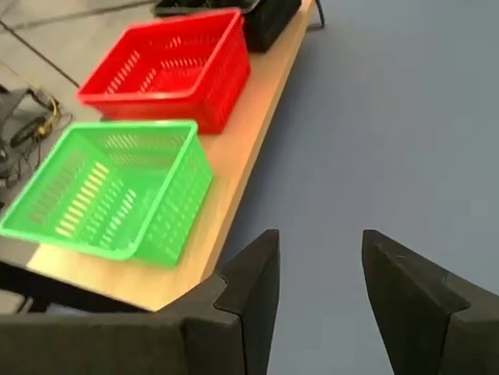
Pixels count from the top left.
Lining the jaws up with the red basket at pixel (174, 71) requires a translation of 13.9 cm to the left and 5.3 cm up.
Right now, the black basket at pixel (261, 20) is 30.2 cm from the gripper tips.
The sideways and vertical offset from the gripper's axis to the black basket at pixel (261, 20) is 4.1 cm to the left and 10.2 cm up.
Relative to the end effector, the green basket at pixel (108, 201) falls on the left.
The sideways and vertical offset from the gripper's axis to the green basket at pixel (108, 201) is 18.2 cm to the left and 6.2 cm down.
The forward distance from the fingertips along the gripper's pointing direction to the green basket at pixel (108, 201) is 19.5 cm.
